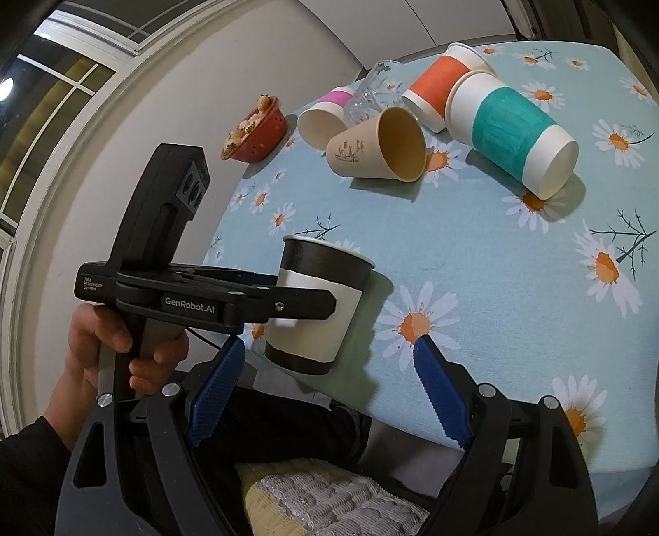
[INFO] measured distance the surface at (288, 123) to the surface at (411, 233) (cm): 45.8
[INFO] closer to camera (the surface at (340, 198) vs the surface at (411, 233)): surface at (411, 233)
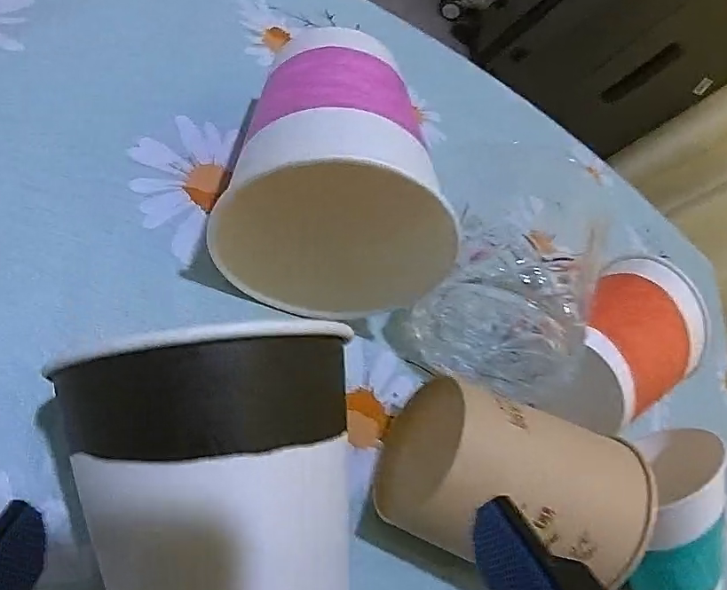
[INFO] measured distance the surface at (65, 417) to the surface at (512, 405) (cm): 13.1
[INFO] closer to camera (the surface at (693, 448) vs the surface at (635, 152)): surface at (693, 448)
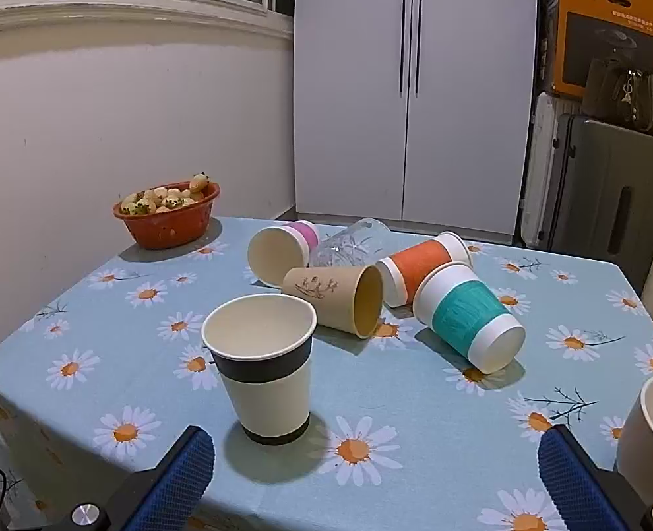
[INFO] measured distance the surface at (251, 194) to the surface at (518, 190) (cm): 109.7
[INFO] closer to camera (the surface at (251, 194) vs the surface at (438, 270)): surface at (438, 270)
